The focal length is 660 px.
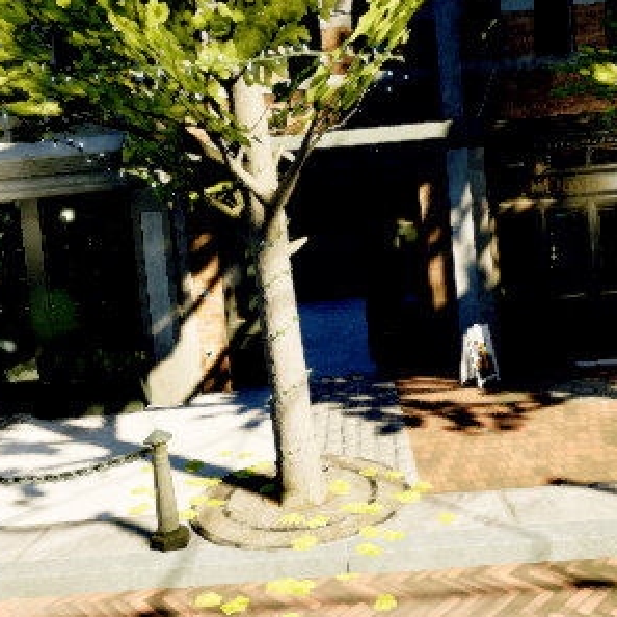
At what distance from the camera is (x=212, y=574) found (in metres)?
4.91

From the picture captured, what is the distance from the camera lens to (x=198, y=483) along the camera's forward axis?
632cm

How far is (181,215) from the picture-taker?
9316 millimetres

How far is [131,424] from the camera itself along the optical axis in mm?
8600

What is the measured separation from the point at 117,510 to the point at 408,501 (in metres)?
2.53

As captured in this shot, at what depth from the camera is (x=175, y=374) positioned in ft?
30.7

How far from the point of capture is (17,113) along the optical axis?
4.77 m

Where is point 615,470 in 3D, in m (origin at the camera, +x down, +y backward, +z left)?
(1.38, -5.79, -2.67)

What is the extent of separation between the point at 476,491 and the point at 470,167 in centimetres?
498

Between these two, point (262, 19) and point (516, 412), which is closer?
point (262, 19)

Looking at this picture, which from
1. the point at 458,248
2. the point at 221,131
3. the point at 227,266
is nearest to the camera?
the point at 221,131

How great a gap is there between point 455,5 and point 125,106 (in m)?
6.17

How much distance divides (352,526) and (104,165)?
5983mm

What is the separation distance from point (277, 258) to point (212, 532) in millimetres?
2190

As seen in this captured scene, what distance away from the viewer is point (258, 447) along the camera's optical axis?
286 inches

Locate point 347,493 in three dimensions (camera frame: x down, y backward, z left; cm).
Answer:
(154, -580, -35)

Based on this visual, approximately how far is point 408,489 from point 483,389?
3294 mm

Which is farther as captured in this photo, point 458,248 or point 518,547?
point 458,248

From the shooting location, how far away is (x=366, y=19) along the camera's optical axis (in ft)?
12.0

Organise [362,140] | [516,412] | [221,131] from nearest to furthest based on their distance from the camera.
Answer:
1. [221,131]
2. [362,140]
3. [516,412]

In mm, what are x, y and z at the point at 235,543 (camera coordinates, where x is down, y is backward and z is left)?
(1714, -5129, 529)

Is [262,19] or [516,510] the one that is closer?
[262,19]

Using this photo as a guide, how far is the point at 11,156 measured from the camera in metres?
8.85
